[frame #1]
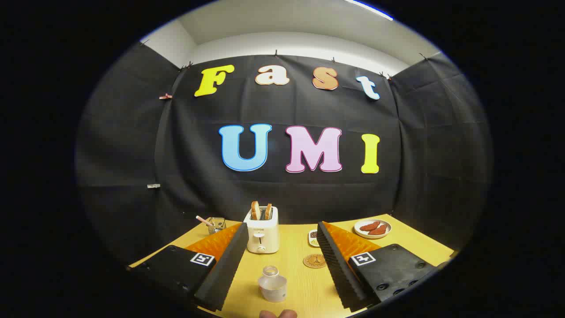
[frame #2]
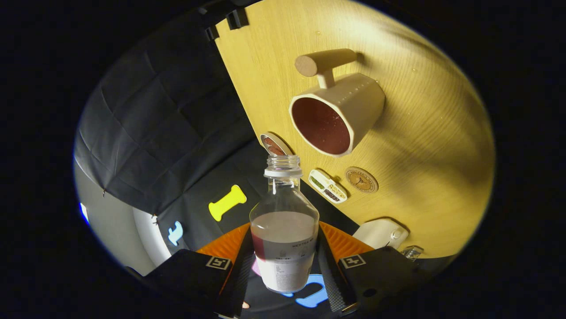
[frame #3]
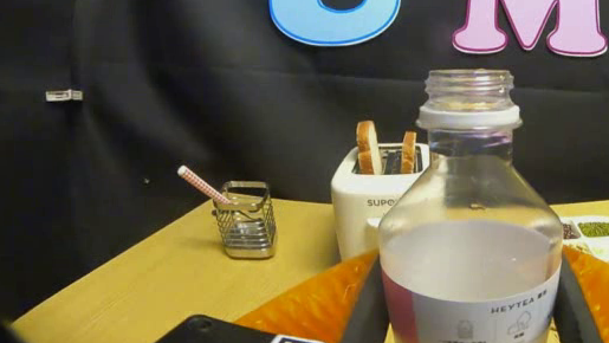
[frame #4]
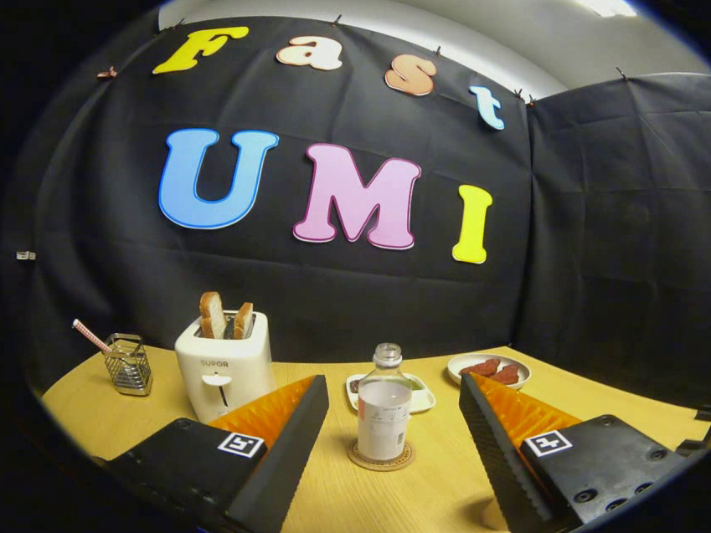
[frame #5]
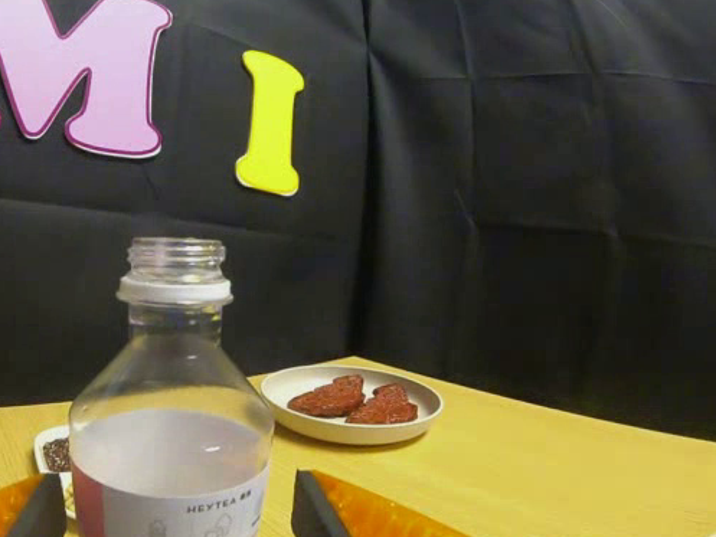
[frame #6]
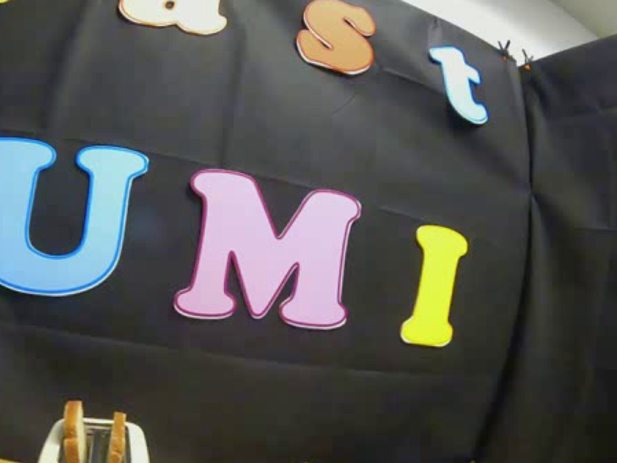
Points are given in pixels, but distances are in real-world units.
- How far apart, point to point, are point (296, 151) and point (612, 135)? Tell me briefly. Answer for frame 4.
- approx 128.2 cm
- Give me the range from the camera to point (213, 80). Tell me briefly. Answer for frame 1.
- About 78.6 cm.
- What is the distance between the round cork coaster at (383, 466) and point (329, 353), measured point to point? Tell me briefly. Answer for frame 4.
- My estimate is 47.1 cm.
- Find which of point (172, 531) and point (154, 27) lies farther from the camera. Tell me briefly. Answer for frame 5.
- Point (154, 27), by depth.
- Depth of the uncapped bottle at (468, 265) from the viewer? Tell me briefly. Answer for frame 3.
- The uncapped bottle at (468, 265) sits about 9.8 cm away.
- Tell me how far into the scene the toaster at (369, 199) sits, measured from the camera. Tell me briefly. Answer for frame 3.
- The camera is 38.7 cm from the toaster at (369, 199).
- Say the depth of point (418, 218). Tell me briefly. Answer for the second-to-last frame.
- That's 113.4 cm.
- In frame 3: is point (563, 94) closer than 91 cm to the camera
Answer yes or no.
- yes
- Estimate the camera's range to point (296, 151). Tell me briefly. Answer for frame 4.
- 66.5 cm from the camera.
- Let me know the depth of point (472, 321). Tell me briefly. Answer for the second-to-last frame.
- 106.8 cm.
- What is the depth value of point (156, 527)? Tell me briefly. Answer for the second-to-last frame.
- 9.8 cm or so.
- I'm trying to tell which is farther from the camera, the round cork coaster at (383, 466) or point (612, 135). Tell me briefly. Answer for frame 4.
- Point (612, 135) is the more distant one.
